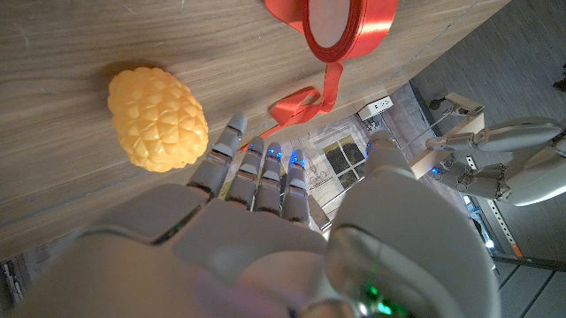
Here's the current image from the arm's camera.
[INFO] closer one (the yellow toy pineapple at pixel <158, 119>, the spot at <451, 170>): The yellow toy pineapple at pixel <158, 119>
